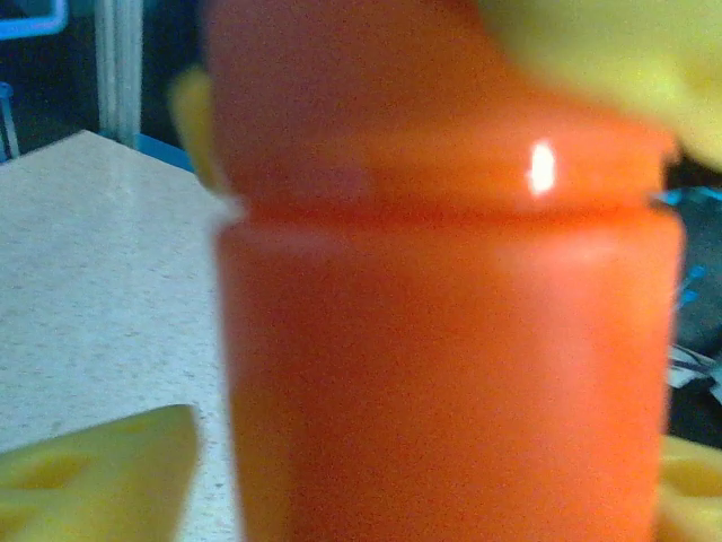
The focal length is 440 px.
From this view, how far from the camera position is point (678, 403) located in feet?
1.23

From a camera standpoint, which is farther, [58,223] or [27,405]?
[58,223]

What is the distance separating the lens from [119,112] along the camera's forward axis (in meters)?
0.66

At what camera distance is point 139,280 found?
1.501ft

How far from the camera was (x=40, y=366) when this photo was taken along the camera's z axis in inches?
13.97

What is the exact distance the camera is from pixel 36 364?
1.168 feet

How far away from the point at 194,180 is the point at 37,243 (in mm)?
228

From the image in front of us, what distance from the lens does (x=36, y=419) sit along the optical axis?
324 mm

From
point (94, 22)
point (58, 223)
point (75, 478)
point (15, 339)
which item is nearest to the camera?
point (75, 478)

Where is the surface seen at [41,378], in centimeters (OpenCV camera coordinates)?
(-25.6, 8.7, 34.7)

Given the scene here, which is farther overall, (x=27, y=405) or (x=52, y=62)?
(x=52, y=62)

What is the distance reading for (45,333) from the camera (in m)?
0.38

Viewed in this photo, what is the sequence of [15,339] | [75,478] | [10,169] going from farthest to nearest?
[10,169] → [15,339] → [75,478]

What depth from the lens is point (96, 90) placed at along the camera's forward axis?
2.070ft

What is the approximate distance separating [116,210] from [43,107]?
0.574 feet

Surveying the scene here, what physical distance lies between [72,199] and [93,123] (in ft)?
0.65

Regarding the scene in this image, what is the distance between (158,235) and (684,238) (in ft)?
2.26

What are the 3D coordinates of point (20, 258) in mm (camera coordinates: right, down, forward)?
(-337, -12, 431)

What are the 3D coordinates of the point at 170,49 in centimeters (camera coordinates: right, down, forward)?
(-26.8, -31.2, 61.4)

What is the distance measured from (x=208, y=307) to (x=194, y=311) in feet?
0.05

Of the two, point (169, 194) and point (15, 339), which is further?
point (169, 194)

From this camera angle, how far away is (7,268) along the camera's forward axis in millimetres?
417

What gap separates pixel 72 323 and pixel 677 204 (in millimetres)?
719
